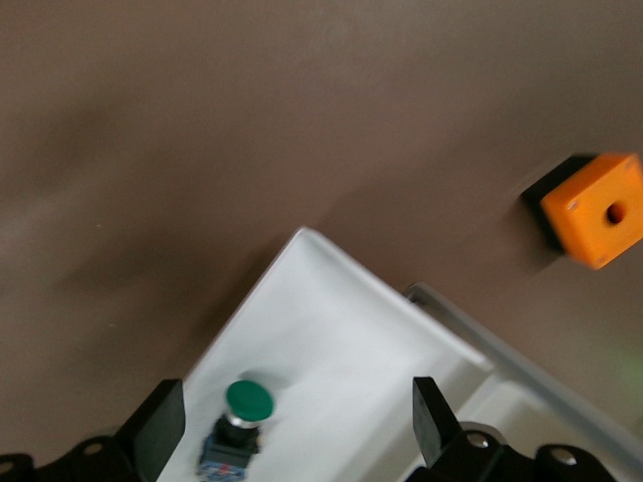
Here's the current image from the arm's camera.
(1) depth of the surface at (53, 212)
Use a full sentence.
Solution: The depth at the surface at (53, 212) is 33 cm.
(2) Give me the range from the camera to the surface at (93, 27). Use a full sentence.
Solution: From the viewpoint of this photo, the surface at (93, 27) is 30 cm away.
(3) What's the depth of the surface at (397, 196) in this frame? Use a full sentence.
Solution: The depth of the surface at (397, 196) is 37 cm.
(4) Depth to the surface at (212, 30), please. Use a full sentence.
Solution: The camera sees the surface at (212, 30) at a depth of 31 cm.
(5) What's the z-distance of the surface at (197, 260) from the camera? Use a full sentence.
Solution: From the viewpoint of this photo, the surface at (197, 260) is 36 cm away.
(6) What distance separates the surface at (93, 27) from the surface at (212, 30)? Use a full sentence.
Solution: Between the surface at (93, 27) and the surface at (212, 30), the distance is 9 cm.
